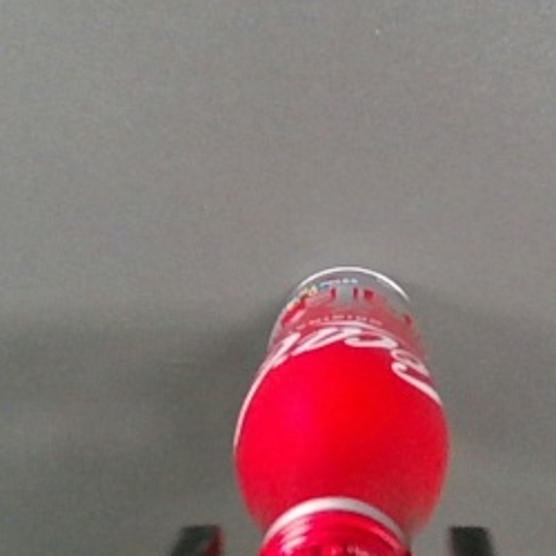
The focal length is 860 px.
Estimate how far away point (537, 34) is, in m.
0.294
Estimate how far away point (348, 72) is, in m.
0.293
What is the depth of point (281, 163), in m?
0.297
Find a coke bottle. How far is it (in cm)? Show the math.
Location: (339, 443)
Edges: (241, 488), (441, 488)
Size in pixels = 441 - 241 = 200 px
True size ≈ 4.0 cm
Depth = focal length · true size / size in pixels = 860 · 4.0 / 200 = 17.2 cm
